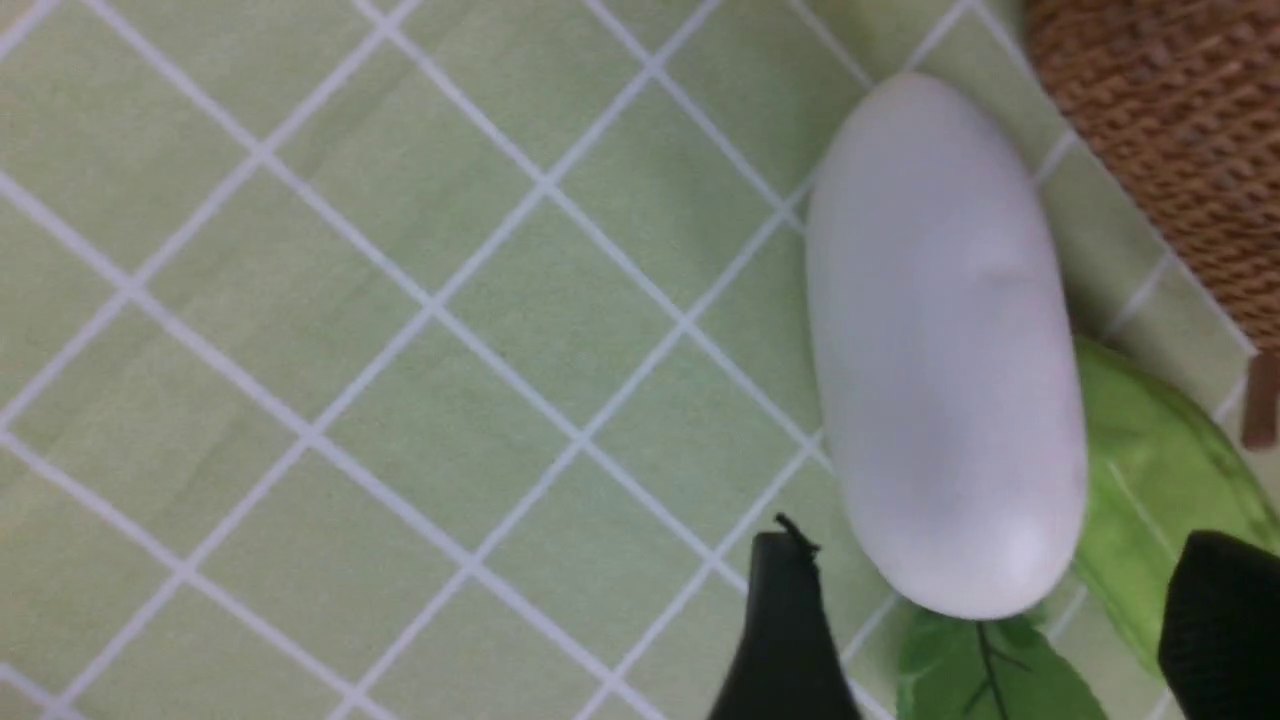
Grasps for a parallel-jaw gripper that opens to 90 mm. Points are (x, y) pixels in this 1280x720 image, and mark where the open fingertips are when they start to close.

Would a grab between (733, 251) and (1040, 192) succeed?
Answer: Yes

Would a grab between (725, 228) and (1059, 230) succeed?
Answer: Yes

